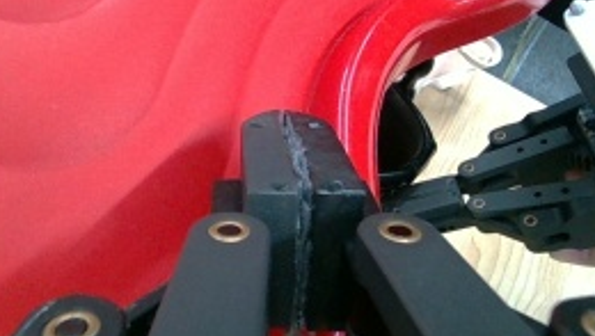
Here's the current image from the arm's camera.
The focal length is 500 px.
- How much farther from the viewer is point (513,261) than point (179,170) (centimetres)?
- It's 35.0 centimeters deeper.
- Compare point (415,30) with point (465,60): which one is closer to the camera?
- Point (415,30) is nearer the lens.
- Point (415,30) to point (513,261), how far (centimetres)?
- Best guess: 39.4 centimeters.
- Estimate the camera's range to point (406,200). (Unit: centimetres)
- Depth: 26.5 centimeters.
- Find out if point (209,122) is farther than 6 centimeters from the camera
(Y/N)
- Y
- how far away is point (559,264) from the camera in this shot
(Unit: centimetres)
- The camera is 48.5 centimeters from point (559,264).
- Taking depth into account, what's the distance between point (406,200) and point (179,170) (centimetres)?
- 16.3 centimeters
